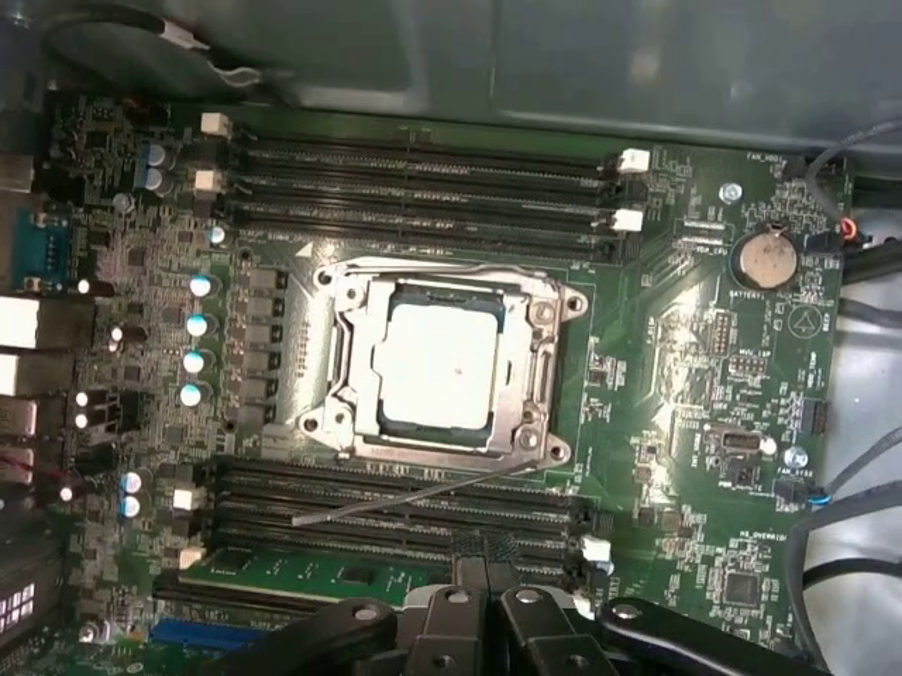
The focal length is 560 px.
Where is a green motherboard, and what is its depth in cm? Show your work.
Position in the image: (699, 252)
Edge pixels: (77, 387), (825, 423)
Span in pixels = √((825 - 77)² + (423 - 387)²) = 749 px
Physical span ≈ 28.9 cm
Distance from the camera = focal length × physical span / span in pixels = 560 × 28.9 / 749 = 21.6 cm
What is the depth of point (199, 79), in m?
0.20
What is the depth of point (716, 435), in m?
0.21
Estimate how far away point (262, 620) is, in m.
0.22
